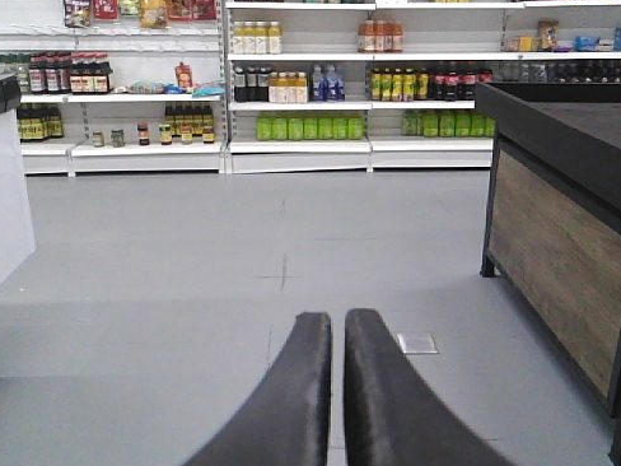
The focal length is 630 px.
point column 579, row 311-point column 378, row 181 closer to camera = point column 579, row 311
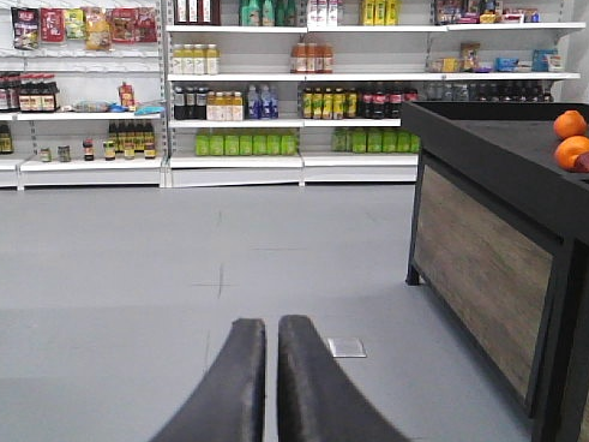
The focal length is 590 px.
the black wood-panelled stand at column 485, row 256-point column 269, row 45 closer to camera = black wood-panelled stand at column 485, row 256
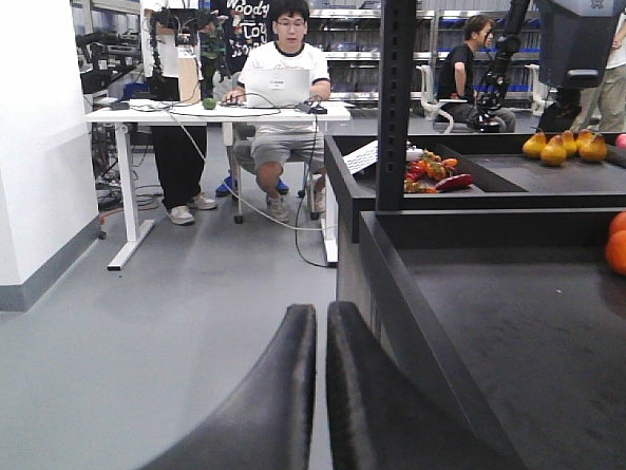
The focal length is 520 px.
point column 227, row 49-the white desk at column 219, row 113 closer to camera = white desk at column 219, row 113
